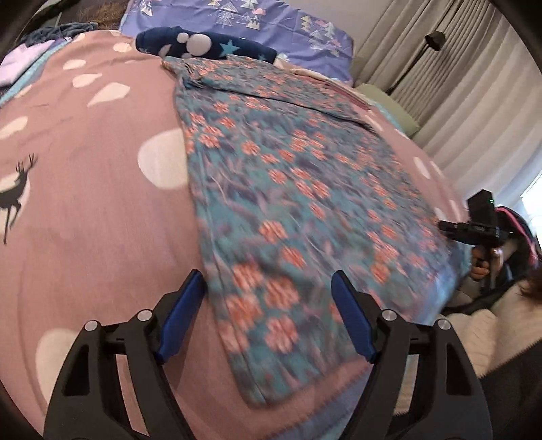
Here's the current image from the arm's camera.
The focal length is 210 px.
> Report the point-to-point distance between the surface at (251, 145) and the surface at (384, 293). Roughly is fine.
Around 19 cm
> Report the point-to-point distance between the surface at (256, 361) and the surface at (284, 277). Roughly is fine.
Around 6 cm
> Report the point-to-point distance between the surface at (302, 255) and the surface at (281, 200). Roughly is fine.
Around 5 cm
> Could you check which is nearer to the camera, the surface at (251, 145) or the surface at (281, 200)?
The surface at (281, 200)
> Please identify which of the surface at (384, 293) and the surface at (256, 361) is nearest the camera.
The surface at (256, 361)
